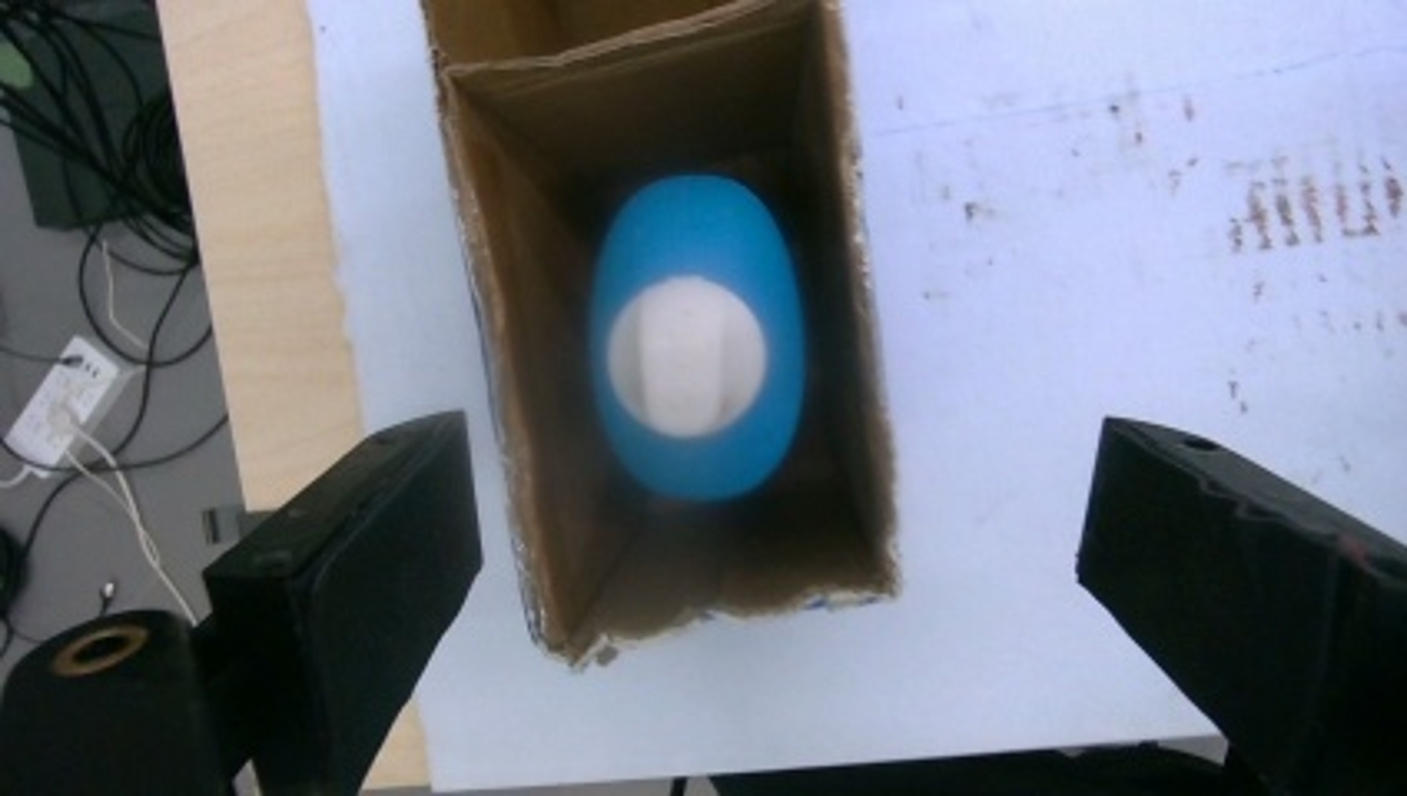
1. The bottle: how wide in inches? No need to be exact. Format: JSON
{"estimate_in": 2}
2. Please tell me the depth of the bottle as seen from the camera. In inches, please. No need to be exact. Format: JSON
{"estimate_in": 6}
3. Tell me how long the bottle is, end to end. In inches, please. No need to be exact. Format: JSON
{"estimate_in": 3}
